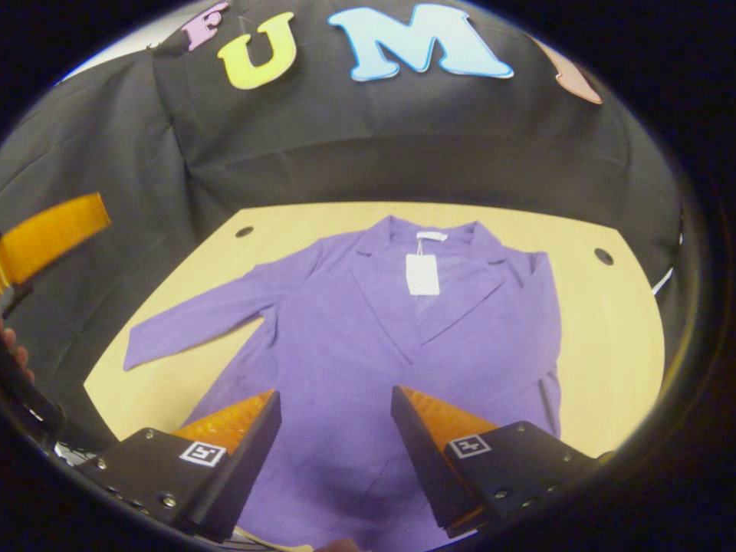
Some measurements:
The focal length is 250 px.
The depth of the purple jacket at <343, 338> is 27 cm.
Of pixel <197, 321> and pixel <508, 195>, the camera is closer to pixel <197, 321>.
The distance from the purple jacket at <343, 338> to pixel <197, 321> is 21 cm.
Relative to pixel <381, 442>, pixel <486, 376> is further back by 5 cm.
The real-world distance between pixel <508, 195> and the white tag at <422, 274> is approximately 35 cm.
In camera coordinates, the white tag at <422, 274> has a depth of 33 cm.
